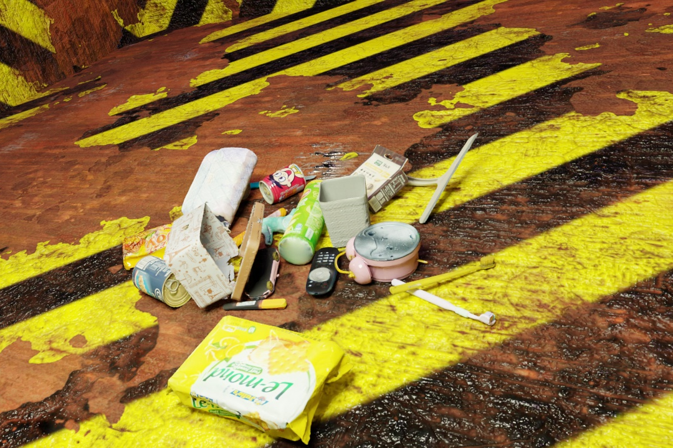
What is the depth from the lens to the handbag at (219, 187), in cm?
132.0
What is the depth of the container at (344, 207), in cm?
111.5
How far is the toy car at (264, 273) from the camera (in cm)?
108.3
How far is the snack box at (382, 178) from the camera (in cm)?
122.7
